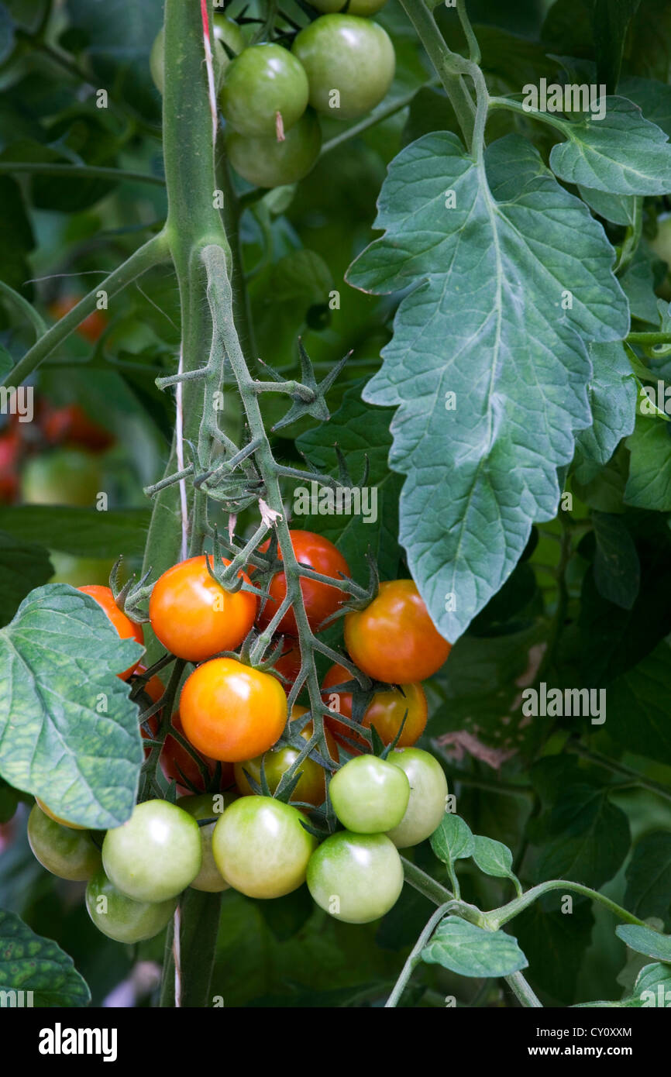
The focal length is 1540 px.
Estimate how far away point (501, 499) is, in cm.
43.9
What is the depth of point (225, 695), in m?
0.442
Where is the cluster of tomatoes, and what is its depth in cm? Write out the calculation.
Pixel: (251, 756)
Edges: (109, 934), (416, 588)
Size in pixels = √((416 − 109)² + (934 − 588)²) = 463 px
Real size ≈ 13.6 cm
Distance = focal length × real size ÷ size in pixels = 1540 × 13.6 ÷ 463 = 45.2 cm
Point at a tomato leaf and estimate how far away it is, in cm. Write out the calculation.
Pixel: (482, 356)
Edges: (455, 637), (499, 141)
Size in pixels = √((499 − 455)² + (637 − 141)²) = 498 px
Real size ≈ 14.7 cm
Distance = focal length × real size ÷ size in pixels = 1540 × 14.7 ÷ 498 = 45.5 cm
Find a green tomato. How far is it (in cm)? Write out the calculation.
Pixel: (262, 847)
Edges: (232, 803), (291, 891)
Size in pixels = √((291 − 232)² + (891 − 803)²) = 106 px
Real size ≈ 3.0 cm
Distance = focal length × real size ÷ size in pixels = 1540 × 3.0 ÷ 106 = 43.6 cm
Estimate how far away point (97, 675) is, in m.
0.446
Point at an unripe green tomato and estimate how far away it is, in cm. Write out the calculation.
Pixel: (153, 852)
Edges: (118, 889), (188, 814)
Size in pixels = √((188 − 118)² + (889 − 814)²) = 103 px
Real size ≈ 3.0 cm
Distance = focal length × real size ÷ size in pixels = 1540 × 3.0 ÷ 103 = 44.9 cm
